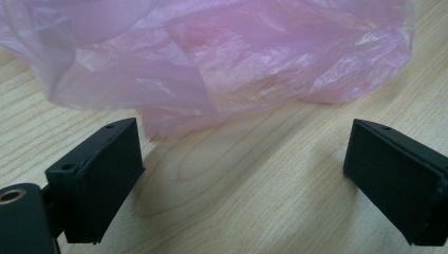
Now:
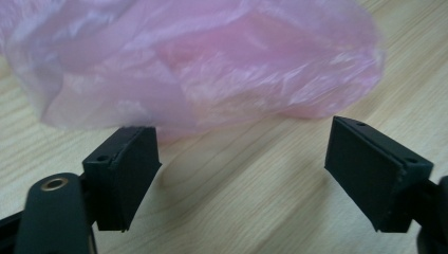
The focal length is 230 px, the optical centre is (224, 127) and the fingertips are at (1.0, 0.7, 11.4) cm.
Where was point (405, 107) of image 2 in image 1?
[431, 89]
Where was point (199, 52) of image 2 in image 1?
[213, 36]
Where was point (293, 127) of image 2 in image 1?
[315, 113]
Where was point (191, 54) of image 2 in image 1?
[205, 38]
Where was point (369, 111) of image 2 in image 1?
[393, 94]
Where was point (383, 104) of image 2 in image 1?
[408, 86]
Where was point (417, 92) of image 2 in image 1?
[443, 73]
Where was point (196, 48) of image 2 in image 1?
[209, 31]
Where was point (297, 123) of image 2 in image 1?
[319, 108]
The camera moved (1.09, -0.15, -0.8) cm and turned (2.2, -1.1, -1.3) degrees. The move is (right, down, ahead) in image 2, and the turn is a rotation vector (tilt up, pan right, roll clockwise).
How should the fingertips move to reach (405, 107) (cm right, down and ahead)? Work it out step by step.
In image 1: (431, 89)
Lens distortion: small
With the camera's turn undone = (431, 89) rotated by (-2.2, 1.1, 1.3) degrees = (439, 102)
Parallax in x = 439 - 405 = 34 px
Pixels from centre = 439 - 224 = 215 px
Depth = (focal length * move right - pixels from centre * move ahead) / parallax = (230 * 1.09 - 215 * (-0.8)) / 34 = (250.7 - (-172)) / 34 = 422.7 / 34 = 12.4 cm
Right of the camera = (x - centre x) * depth / focal length = (405 - 224) * 12.4 / 230 = 9.8 cm
Down from the camera = (y - centre y) * depth / focal length = (107 - 127) * 12.4 / 230 = -1.1 cm
From the fingertips = (right, down, depth) - fingertips = (9.8, -1.1, 12.4) - (1.0, 0.7, 11.4) = (8.8, -1.8, 1.0) cm
Would closing now pinch that exact spot? no
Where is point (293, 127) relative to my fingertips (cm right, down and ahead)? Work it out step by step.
In image 1: (315, 113)
Lens distortion: small
With the camera's turn undone = (315, 113) rotated by (-2.2, 1.1, 1.3) degrees = (320, 124)
Parallax in x = 320 - 293 = 27 px
Pixels from centre = 320 - 224 = 96 px
Depth = (focal length * move right - pixels from centre * move ahead) / parallax = (230 * 1.09 - 96 * (-0.8)) / 27 = (250.7 - (-76.8)) / 27 = 327.5 / 27 = 12.1 cm
Right of the camera = (x - centre x) * depth / focal length = (293 - 224) * 12.1 / 230 = 3.6 cm
Down from the camera = (y - centre y) * depth / focal length = (127 - 127) * 12.1 / 230 = 0.0 cm
From the fingertips = (right, down, depth) - fingertips = (3.6, 0.0, 12.1) - (1.0, 0.7, 11.4) = (2.6, -0.7, 0.7) cm
Would closing now pinch that exact spot? maybe
